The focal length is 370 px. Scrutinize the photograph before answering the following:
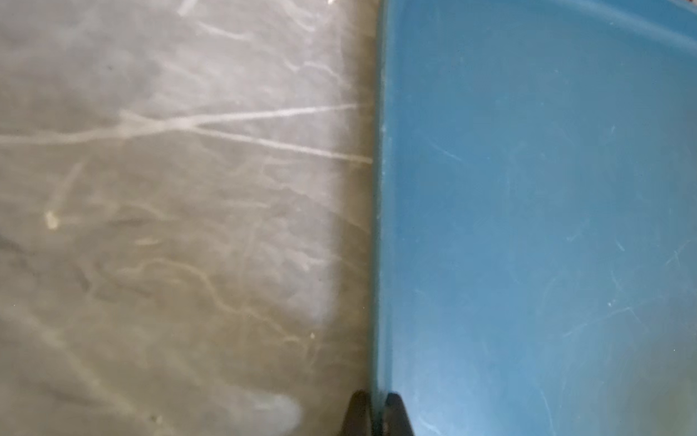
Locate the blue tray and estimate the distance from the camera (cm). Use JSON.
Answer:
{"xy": [584, 168], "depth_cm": 12.7}

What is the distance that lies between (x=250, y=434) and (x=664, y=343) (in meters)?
0.158

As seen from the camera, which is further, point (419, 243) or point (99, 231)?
point (419, 243)

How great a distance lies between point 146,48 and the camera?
0.266 feet

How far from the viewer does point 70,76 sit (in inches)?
3.00

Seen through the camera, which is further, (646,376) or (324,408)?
(646,376)

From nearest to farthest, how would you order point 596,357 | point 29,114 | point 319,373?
point 29,114 < point 319,373 < point 596,357

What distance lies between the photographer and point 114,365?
3.13 inches

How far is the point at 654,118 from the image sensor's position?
14.3 centimetres

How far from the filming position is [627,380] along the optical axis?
0.440ft

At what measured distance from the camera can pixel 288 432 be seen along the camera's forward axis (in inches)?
3.65

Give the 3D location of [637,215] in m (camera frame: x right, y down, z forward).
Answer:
(0.112, -0.001, 0.138)

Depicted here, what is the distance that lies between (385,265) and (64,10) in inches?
3.35

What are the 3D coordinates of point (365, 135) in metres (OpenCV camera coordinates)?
(0.005, -0.021, 0.100)

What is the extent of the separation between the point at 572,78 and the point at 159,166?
132 millimetres

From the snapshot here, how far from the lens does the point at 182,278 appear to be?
84mm

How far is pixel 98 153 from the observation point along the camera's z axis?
0.256 feet

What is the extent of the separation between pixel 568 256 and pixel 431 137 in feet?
0.212
